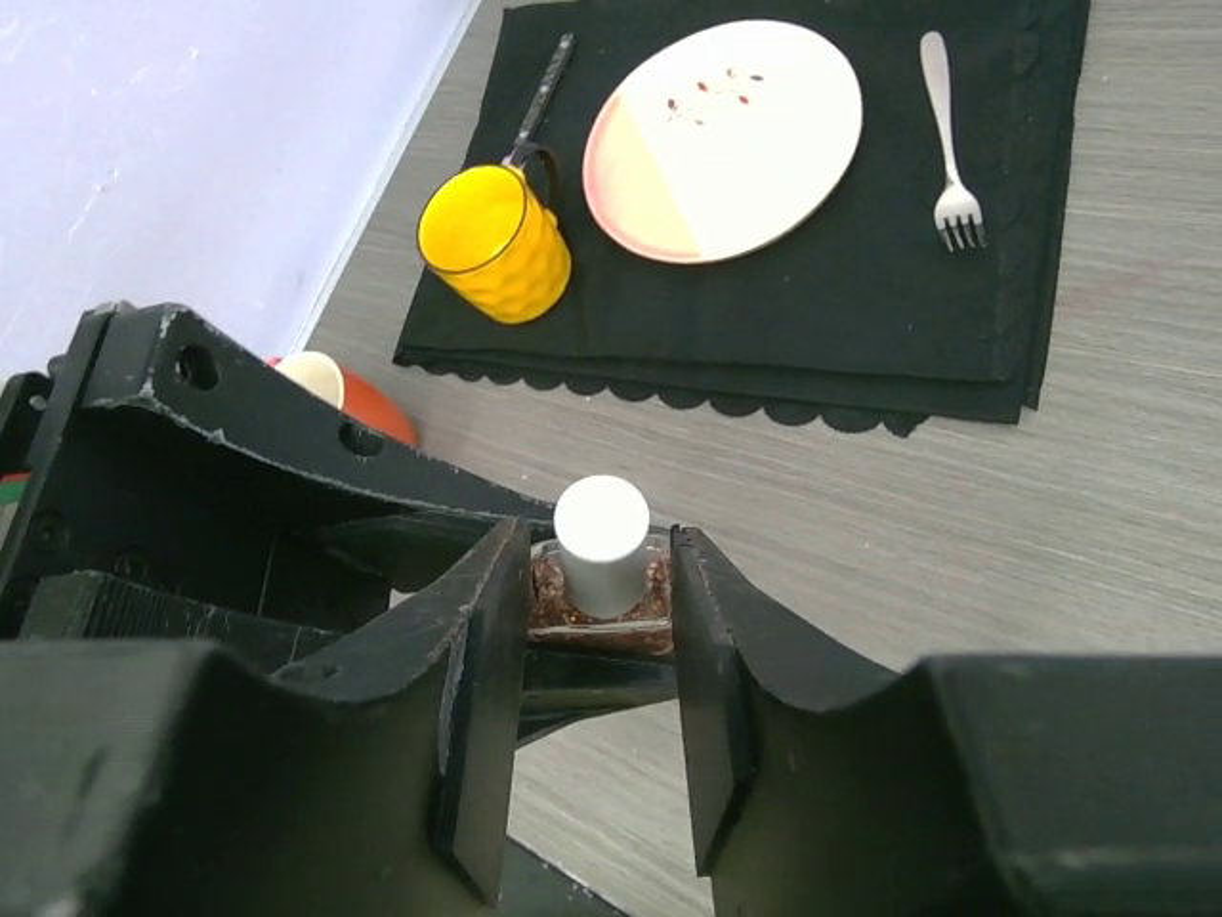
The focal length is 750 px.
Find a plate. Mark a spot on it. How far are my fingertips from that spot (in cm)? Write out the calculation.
Where the fingertips would meet: pixel (599, 548), depth ≈ 14.9 cm
Plate: pixel (722, 138), depth ≈ 55.4 cm
Ahead = object depth − fingertip depth = 55.4 − 14.9 = 40.5 cm
Right of the fingertips ≈ 8.4 cm
Down from the fingertips ≈ -25.5 cm
Total distance = √(ahead² + right² + down²) = √(40.5² + 8.4² + (-25.5)²) = 48.6 cm
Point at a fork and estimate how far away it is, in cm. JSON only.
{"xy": [946, 134], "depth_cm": 49.1}
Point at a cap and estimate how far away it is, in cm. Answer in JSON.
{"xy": [604, 526], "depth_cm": 12.1}
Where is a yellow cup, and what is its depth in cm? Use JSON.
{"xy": [497, 243], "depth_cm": 51.9}
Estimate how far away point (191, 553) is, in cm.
13.2
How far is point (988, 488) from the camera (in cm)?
42.6
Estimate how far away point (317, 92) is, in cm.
66.6
